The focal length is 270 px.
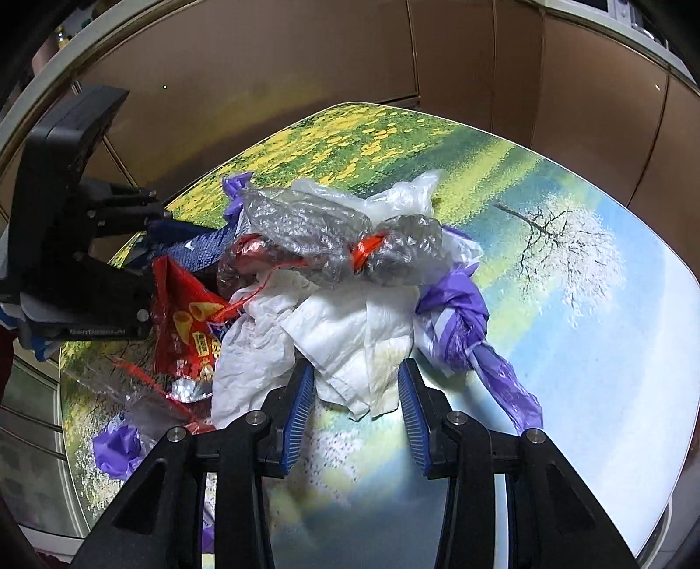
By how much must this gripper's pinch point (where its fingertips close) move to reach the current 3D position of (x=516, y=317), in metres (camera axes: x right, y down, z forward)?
(0.090, -0.025, 0.003)

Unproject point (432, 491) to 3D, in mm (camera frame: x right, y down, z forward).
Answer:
(35, 88, 95)

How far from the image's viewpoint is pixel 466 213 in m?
0.18

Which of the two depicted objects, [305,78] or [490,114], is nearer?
[305,78]

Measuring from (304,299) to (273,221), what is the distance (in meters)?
0.04

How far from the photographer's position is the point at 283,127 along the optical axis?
15.00 inches

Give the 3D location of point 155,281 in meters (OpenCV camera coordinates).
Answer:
(-0.106, -0.009, 0.114)

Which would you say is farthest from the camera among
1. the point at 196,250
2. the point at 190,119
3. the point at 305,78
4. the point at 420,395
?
the point at 305,78

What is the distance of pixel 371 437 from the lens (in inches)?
4.53

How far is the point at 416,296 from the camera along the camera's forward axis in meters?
0.12

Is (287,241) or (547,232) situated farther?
(547,232)

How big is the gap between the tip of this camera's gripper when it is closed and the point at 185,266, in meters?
0.12

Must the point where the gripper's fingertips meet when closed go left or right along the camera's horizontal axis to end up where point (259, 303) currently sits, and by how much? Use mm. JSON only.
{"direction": "left", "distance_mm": 46}

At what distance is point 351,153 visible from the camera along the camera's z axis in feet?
0.84

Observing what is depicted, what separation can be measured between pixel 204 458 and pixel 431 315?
10.6 centimetres

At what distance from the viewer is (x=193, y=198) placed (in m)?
0.28

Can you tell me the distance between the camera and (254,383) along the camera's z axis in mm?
106

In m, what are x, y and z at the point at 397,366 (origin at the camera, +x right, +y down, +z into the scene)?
(0.020, 0.032, 0.123)

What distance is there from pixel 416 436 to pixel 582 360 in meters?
0.11

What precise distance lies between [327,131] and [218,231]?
0.23 metres

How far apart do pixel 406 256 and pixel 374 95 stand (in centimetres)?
48.2

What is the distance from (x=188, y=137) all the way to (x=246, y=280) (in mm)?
361

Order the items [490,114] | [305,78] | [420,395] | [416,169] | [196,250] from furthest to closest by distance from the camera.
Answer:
[490,114]
[305,78]
[416,169]
[196,250]
[420,395]

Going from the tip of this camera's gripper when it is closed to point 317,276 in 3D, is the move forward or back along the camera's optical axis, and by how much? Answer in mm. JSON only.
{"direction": "back", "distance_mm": 24}

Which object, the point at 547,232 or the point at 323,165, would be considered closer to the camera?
the point at 547,232

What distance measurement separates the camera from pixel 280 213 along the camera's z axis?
4.38 inches

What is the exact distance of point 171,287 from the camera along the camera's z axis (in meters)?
0.12
